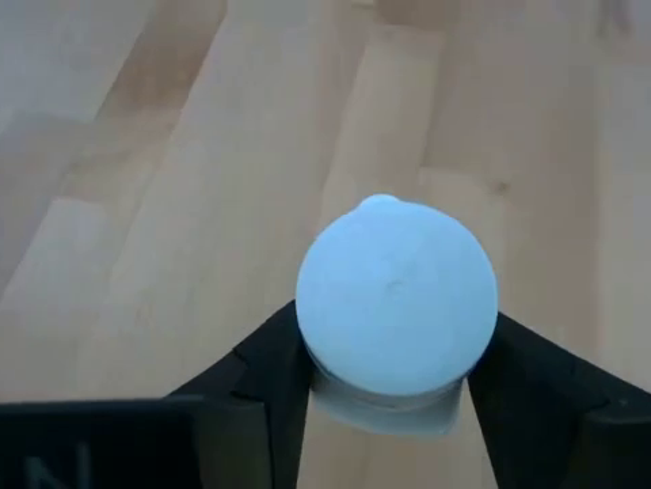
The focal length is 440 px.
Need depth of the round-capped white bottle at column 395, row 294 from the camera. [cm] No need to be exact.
8 cm

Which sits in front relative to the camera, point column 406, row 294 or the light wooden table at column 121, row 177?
Point column 406, row 294

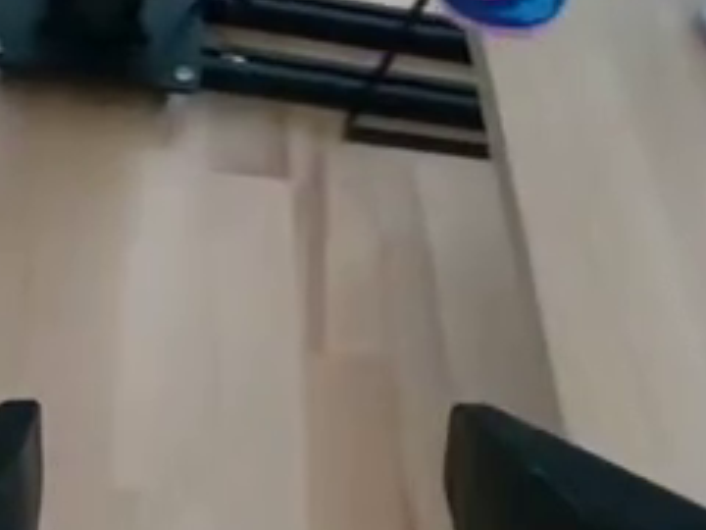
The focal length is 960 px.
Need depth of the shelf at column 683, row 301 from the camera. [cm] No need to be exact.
39 cm

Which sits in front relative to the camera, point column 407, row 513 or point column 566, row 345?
Point column 566, row 345

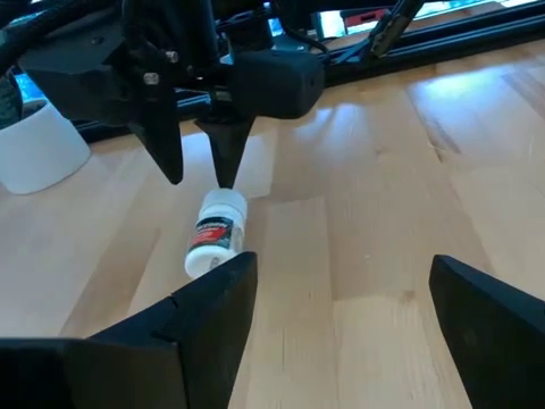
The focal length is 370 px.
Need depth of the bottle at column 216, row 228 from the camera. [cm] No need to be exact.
25 cm

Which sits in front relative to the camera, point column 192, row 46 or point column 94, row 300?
Point column 192, row 46

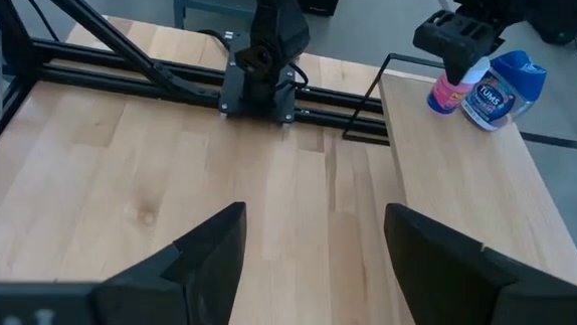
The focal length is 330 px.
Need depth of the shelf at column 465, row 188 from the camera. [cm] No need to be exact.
38 cm

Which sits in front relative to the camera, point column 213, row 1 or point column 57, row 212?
Point column 57, row 212

